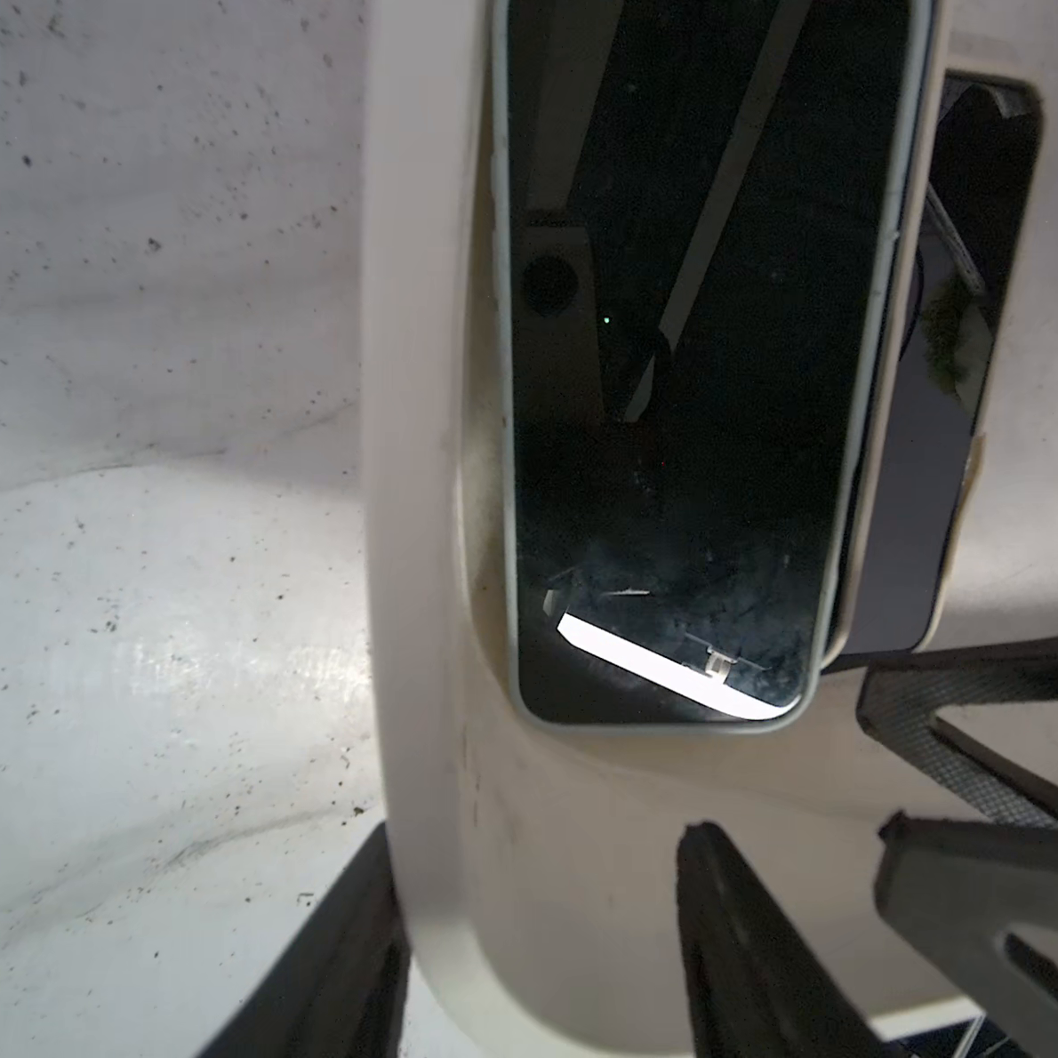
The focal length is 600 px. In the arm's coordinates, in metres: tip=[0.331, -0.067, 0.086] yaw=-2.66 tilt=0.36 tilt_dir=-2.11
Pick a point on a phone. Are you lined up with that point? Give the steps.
Phone: at (703, 122)
Spot straight below the gripper: (475, 643)
Gap right in the picture ~ 0.041 m
Gap up in the picture ~ 0.108 m
Picture right, in the arm's axes = (cos(yaw), sin(yaw)) = (cos(-2.66), sin(-2.66)) = (-0.886, -0.463)
Picture up, in the arm's axes = (-sin(yaw), cos(yaw)) = (0.463, -0.886)
Move = gap right * picture right + gap up * picture up = 0.041 * (-0.886, -0.463) + 0.108 * (0.463, -0.886) = (0.014, -0.115) m
Target = tip + move = (0.331, -0.067) + (0.014, -0.115) = (0.345, -0.182) m
Distance to move = sqrt(0.014**2 + (-0.115)**2) = 0.116 m
Lined up (within 0.02 m)? 0.116 >= 0.02, so no
